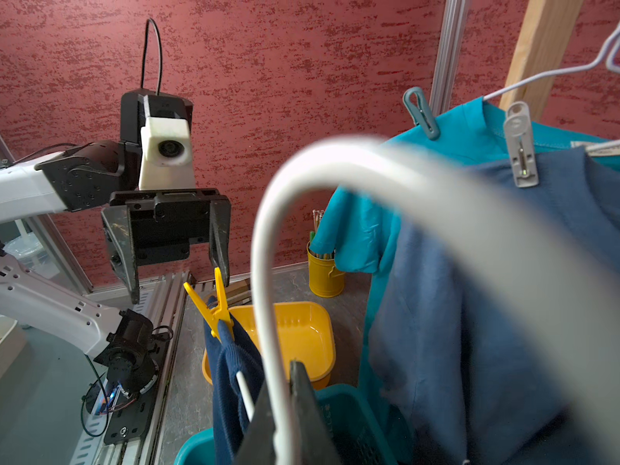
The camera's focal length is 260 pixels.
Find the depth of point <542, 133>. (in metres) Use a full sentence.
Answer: Point <542, 133> lies at roughly 0.280 metres from the camera.
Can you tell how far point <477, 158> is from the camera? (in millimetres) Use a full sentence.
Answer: Measured from the camera, point <477, 158> is 301 millimetres away.
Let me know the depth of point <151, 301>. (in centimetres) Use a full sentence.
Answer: The estimated depth of point <151, 301> from the camera is 67.0 centimetres.
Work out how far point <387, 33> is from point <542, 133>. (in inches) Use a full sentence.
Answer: The distance of point <387, 33> from point <542, 133> is about 17.5 inches.
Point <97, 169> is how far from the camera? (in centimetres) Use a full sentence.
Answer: In camera coordinates, point <97, 169> has a depth of 26.5 centimetres.
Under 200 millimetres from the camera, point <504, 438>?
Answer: No
